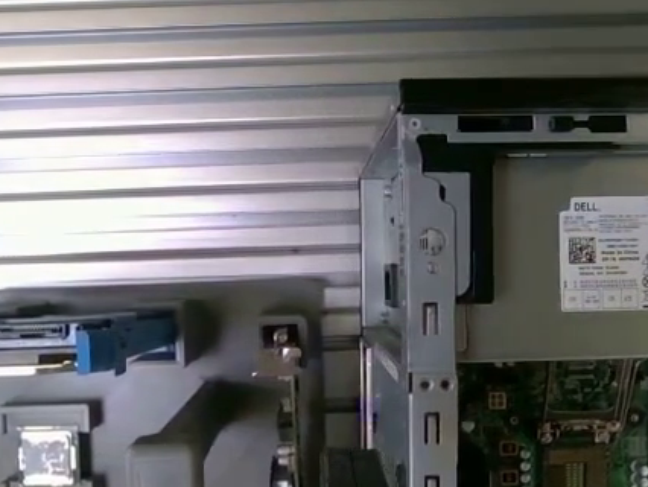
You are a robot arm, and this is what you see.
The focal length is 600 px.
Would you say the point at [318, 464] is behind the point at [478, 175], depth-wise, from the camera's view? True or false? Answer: True
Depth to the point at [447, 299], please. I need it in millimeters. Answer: It's 208 millimetres away.
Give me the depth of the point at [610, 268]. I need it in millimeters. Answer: I'd say 226 millimetres.
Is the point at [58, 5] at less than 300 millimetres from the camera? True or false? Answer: False
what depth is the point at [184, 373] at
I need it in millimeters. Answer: Estimated at 365 millimetres.
